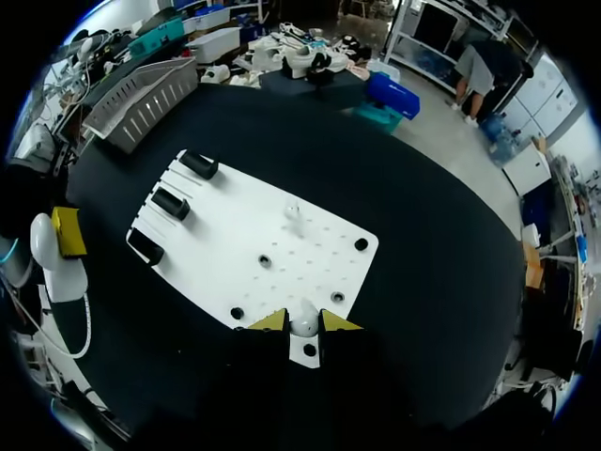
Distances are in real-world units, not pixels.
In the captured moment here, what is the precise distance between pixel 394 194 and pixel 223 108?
0.31 metres

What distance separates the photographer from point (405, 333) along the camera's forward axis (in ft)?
0.62

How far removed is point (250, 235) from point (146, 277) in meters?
0.15

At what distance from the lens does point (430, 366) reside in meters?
0.18

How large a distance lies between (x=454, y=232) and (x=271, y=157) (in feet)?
0.92

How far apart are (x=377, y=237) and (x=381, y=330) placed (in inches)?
4.21

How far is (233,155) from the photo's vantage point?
0.24 m

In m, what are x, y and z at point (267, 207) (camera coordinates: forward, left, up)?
(0.215, 0.042, 0.032)

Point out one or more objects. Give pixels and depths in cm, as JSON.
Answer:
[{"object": "small white earbud", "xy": [302, 327], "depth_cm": 11.0}]

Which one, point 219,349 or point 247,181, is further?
point 247,181

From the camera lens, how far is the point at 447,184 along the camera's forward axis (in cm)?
25.2

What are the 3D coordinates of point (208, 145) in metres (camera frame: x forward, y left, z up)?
(0.249, 0.143, 0.135)

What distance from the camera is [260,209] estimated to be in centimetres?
21.4

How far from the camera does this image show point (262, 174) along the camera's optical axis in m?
0.23

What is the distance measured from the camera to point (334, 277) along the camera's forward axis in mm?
198

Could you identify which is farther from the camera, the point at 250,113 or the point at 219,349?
the point at 250,113

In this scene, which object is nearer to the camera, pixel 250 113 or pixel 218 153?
pixel 218 153

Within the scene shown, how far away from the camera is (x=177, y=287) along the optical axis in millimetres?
186
